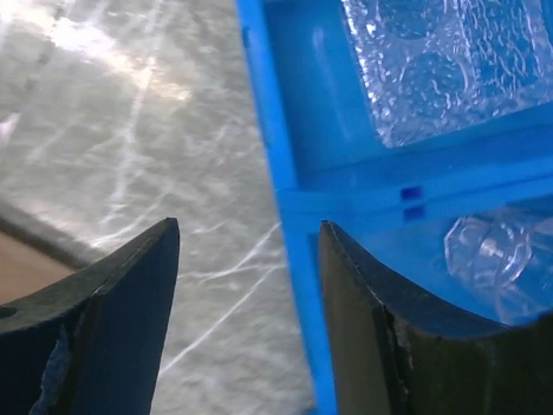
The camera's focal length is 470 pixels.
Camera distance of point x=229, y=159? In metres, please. 0.34 m.
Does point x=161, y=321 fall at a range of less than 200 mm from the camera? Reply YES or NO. YES.
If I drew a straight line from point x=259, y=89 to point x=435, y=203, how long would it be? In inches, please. 5 in.
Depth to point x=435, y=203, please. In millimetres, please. 238 mm.
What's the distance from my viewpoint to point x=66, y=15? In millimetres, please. 316 mm.
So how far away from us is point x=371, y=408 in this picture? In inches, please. 3 in.
